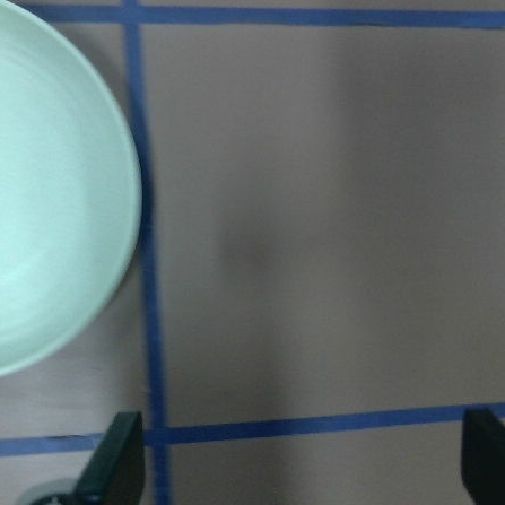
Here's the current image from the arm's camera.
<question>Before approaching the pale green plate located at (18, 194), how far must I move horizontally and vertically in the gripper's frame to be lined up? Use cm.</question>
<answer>Move the gripper 14.6 cm left and 6.6 cm up.</answer>
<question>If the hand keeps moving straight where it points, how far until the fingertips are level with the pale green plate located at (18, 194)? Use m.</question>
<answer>0.139 m from the fingertips.</answer>
